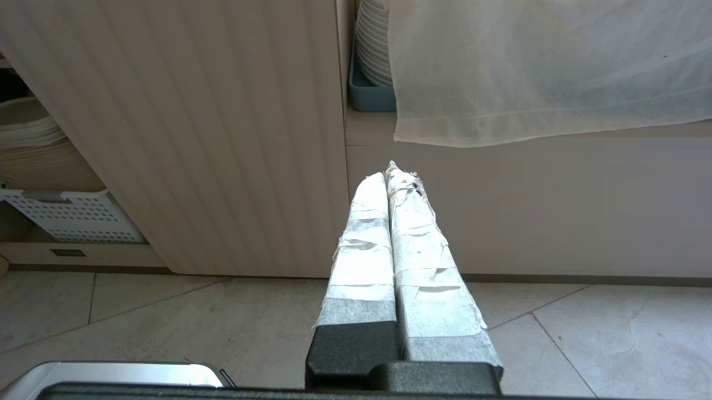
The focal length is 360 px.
Q1. Which is nearer to us in this shot, the spot at pixel (x=644, y=204) or the spot at pixel (x=535, y=288)? Use a full sentence.
A1. Of the spot at pixel (x=644, y=204) and the spot at pixel (x=535, y=288), the lower depth value goes to the spot at pixel (x=644, y=204).

Q2. Determine whether the spot at pixel (x=464, y=145) is located at a distance greater than 100 centimetres from the camera. True or false?
A2. false

Q3. From where this photo was taken, how far away is the spot at pixel (x=449, y=45)? Use a full sentence.
A3. Relative to the camera, the spot at pixel (x=449, y=45) sits at a depth of 44.0 centimetres.

Q4. Depth of the spot at pixel (x=139, y=235) minus depth of the spot at pixel (x=208, y=169)? Use a full sentence.
A4. Relative to the camera, the spot at pixel (x=139, y=235) is deeper than the spot at pixel (x=208, y=169) by 20.8 centimetres.

Q5. From this vantage point, how far off is the spot at pixel (x=198, y=279)? Use a full sentence.
A5. Along the camera's viewing axis, the spot at pixel (x=198, y=279) is 82.2 centimetres out.

